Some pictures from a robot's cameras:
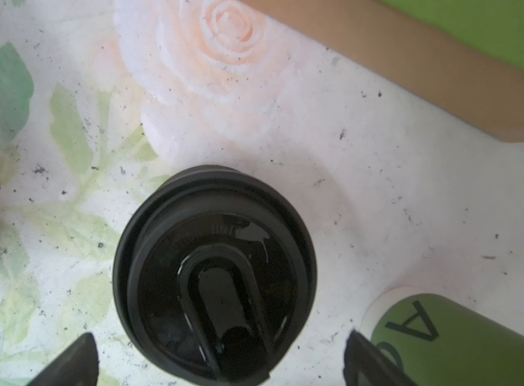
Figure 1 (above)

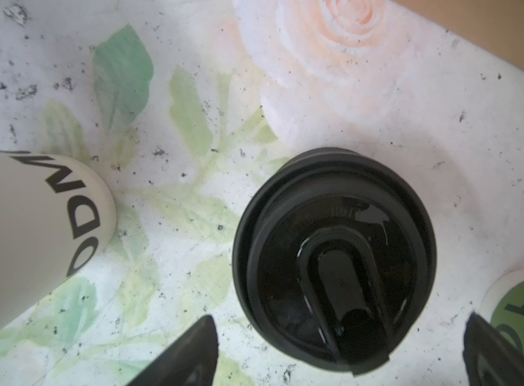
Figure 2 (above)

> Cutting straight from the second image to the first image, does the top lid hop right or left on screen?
left
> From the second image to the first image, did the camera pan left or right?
right
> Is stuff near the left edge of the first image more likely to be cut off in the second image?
no
